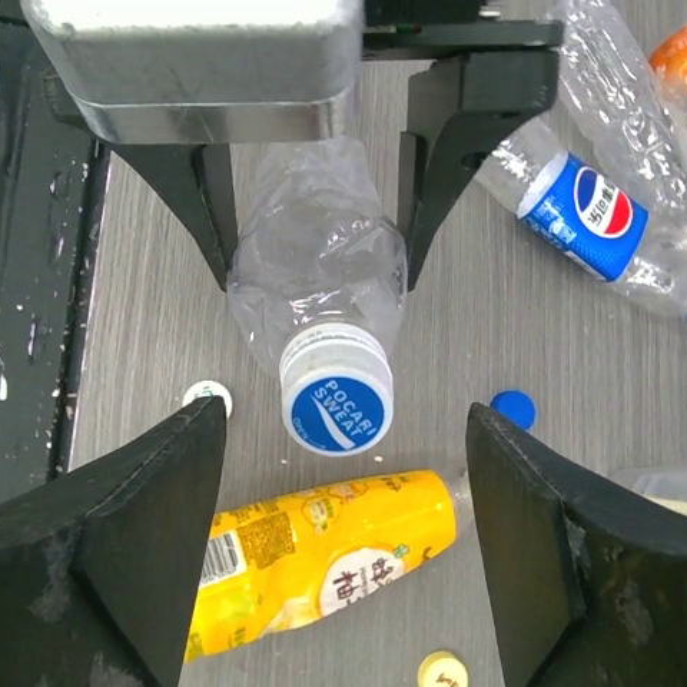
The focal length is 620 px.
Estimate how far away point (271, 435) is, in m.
0.395
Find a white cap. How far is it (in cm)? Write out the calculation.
Location: (335, 375)
Endpoints: (332, 324), (341, 455)
Apparent size = √((341 − 332)² + (455 − 324)²) = 131 px
Physical size ≈ 3.7 cm
Depth = focal length × physical size ÷ apparent size = 620 × 3.7 ÷ 131 = 17.5 cm
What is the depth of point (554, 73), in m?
0.134
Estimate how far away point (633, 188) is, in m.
0.445
